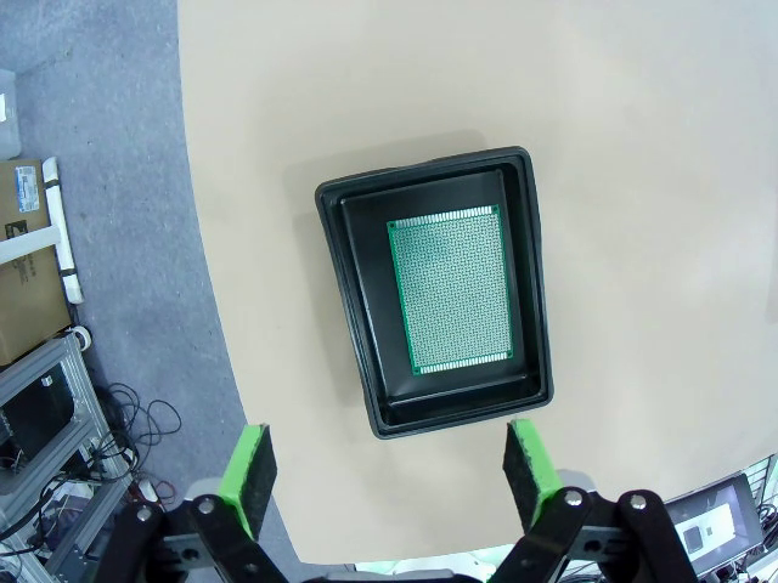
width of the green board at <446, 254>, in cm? roughly 7.8 centimeters
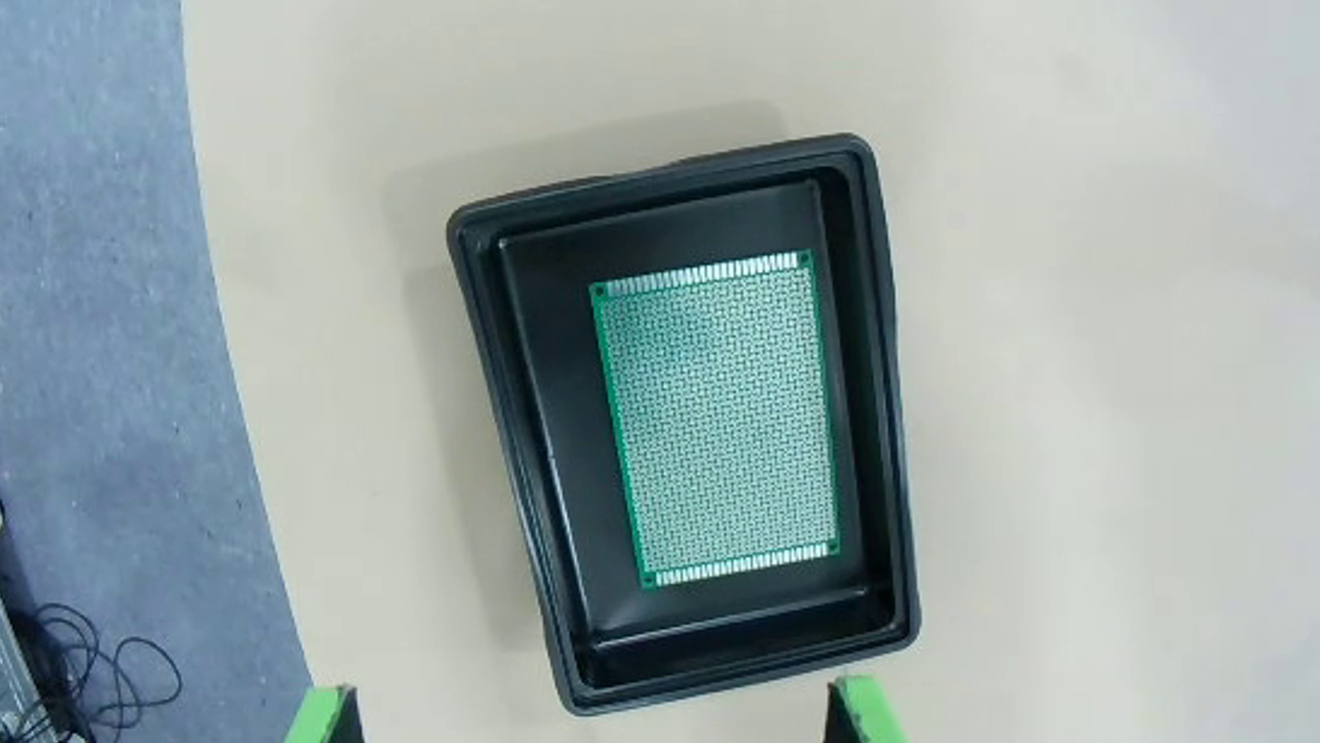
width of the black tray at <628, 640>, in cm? roughly 13.3 centimeters
